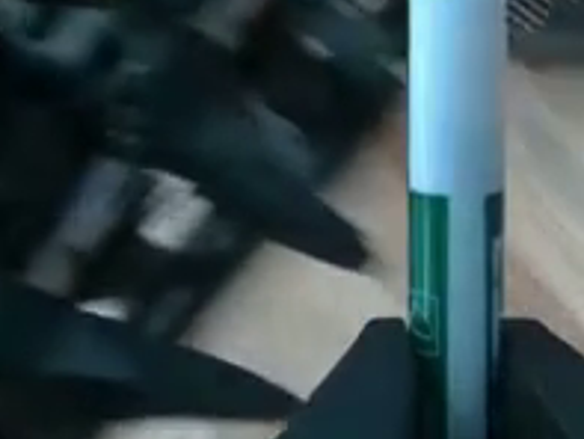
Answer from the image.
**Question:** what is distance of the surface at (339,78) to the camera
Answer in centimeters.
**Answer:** That's 62.4 cm.

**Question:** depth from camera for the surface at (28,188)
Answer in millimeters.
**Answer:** Somewhere near 256 mm.

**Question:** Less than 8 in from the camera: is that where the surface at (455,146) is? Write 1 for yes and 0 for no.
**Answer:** 1

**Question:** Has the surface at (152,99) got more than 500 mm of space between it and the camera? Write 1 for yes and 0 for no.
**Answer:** 0

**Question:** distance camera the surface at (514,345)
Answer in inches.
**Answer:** It's about 3.8 in away.

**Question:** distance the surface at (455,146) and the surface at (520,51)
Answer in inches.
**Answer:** They're about 17.5 in apart.

